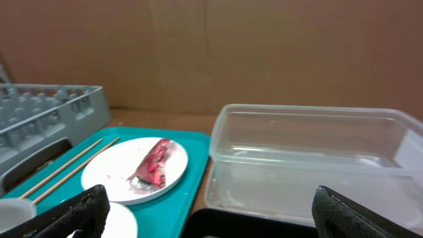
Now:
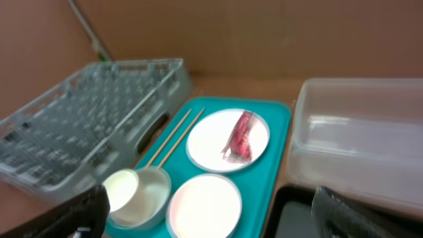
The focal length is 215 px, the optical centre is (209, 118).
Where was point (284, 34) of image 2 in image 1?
[209, 71]
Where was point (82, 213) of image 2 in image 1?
on the gripper
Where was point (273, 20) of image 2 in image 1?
[199, 56]
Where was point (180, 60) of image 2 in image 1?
[99, 87]
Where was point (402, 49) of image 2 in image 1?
[304, 92]
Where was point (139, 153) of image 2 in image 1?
[7, 188]
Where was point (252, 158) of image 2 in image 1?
[164, 187]
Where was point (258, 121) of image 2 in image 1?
[176, 150]
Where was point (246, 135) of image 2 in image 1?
[161, 164]
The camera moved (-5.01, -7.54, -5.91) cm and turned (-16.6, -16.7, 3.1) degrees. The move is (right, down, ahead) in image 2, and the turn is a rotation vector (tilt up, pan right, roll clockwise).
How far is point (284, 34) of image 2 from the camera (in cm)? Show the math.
Same point in image 1: (209, 71)
Lens distortion: small
Without the rotation = (209, 71) rotated by (16.6, 16.7, -3.1) degrees = (273, -7)
Disparity in y = -7 - 34 = -41 px
Pixels from centre = -7 - 118 = -125 px
Depth = (focal length * move down - pixels from centre * move ahead) / disparity = (215 * (-7.54) - (-125) * (-5.91)) / (-41) = (-1621.1 - 738.75) / (-41) = -2359.85 / (-41) = 57.6 cm
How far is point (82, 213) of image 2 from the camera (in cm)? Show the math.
Same point in image 1: it moves with the camera, so can't triangulate
Depth by eye ~ 7.6 cm
